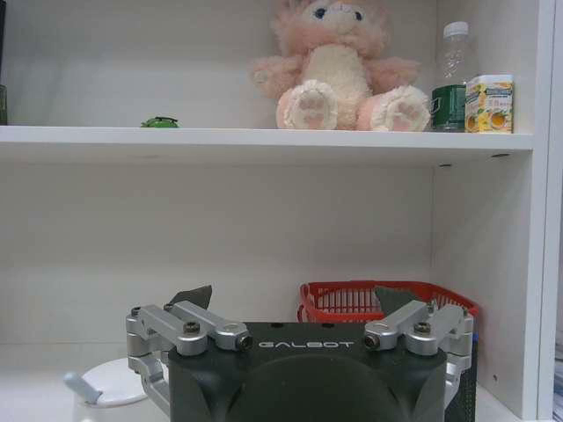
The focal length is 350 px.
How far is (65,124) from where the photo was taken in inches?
23.94

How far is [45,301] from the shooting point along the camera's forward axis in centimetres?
62.1

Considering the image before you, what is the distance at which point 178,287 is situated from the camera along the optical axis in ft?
2.07

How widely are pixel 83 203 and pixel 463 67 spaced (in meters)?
0.66

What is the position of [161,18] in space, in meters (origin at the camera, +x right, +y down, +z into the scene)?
(-0.204, -0.346, 0.605)

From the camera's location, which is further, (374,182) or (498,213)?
(374,182)

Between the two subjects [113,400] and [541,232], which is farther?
[541,232]

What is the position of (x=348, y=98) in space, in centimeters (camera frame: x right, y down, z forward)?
(9.9, -15.9, 47.6)

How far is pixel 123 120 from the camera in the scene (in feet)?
2.00

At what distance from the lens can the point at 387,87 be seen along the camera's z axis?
0.52m

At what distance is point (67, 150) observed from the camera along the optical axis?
0.44 m

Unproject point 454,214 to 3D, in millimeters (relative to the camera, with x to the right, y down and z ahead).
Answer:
(294, 1, 568)

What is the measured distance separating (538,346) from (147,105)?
26.81 inches

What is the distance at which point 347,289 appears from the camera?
633 mm

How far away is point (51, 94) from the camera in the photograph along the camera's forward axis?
605 millimetres

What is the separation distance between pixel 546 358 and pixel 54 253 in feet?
2.51

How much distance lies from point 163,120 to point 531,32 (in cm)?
45.6

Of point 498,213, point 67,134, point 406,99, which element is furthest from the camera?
point 498,213

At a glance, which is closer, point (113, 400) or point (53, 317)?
point (113, 400)

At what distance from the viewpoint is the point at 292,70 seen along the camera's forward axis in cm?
50.0

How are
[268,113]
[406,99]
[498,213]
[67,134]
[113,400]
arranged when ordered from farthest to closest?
[268,113], [498,213], [406,99], [67,134], [113,400]

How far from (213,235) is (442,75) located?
1.476 feet

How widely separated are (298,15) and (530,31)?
30.4 centimetres
